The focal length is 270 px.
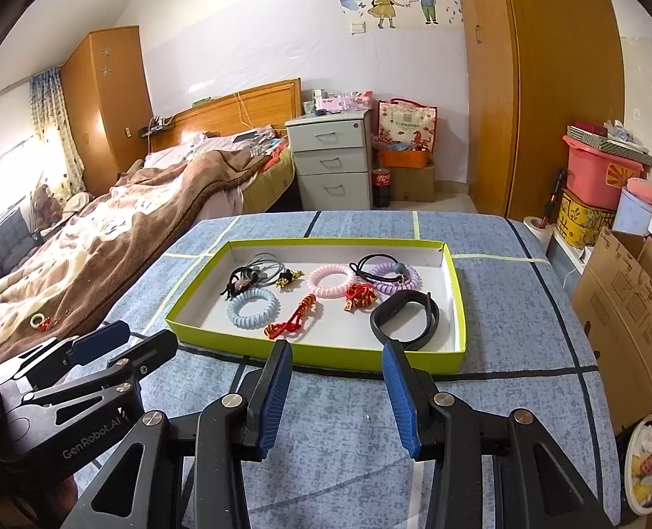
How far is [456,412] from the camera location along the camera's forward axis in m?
0.066

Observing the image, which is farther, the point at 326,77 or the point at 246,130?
the point at 246,130

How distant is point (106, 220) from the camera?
96.0 centimetres

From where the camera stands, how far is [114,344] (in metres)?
0.153

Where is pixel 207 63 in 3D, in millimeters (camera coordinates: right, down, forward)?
(-911, -1544, 1523)

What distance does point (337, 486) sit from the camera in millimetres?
134

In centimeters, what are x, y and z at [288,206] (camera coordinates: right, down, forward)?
(-22.8, -35.1, 162.8)

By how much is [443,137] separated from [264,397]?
5.977 ft

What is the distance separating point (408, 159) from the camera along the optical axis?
56.96 inches

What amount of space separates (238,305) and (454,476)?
0.273 meters

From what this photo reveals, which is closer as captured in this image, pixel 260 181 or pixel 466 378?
pixel 466 378

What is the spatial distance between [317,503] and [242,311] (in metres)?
0.205

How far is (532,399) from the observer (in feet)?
0.491

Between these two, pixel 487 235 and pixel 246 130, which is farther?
pixel 246 130

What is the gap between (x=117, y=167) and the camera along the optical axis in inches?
64.25

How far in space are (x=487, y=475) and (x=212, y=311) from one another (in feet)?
0.997

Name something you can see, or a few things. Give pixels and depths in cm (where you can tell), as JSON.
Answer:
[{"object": "pink spiral hair tie", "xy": [331, 280]}, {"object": "black wristband", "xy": [406, 320], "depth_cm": 24.2}]

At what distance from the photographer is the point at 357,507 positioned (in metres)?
0.120
